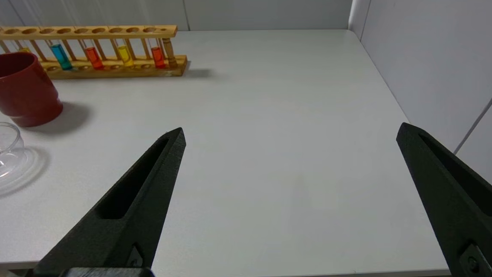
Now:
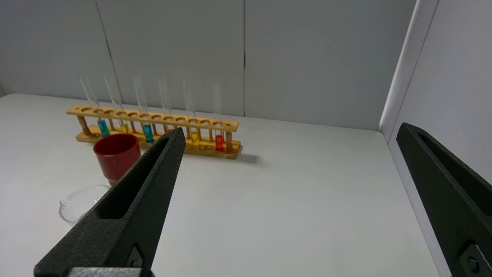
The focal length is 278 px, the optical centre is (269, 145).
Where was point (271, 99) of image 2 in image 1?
[218, 4]
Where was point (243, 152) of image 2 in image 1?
[191, 68]
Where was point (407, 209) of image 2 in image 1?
[389, 104]
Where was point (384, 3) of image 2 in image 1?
out of view
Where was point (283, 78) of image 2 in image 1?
out of view
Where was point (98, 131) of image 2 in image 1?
out of view
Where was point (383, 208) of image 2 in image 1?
[363, 106]
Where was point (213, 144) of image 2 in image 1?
[151, 62]
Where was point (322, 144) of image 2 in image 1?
[286, 50]
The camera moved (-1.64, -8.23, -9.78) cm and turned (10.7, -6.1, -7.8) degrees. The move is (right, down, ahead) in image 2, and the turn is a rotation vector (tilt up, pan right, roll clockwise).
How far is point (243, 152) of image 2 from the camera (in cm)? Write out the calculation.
Match in image 1: (191, 68)
Lens distortion: small
Corrected for the turn = (191, 68) rotated by (-10.7, 6.1, 7.8) degrees = (231, 115)
Shift in y = 115 − 152 = -37 px
Pixels from centre = 115 − 145 = -30 px
Depth = (focal length × move down − pixels from centre × move ahead) / shift = (278 × (-8.23) − (-30) × (-9.78)) / (-37) = (-2287.94 − 293.4) / (-37) = -2581.34 / (-37) = 69.8 cm
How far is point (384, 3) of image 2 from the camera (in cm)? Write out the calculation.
Match in image 1: out of view, so can't triangulate
Depth by eye ≈ 63.3 cm
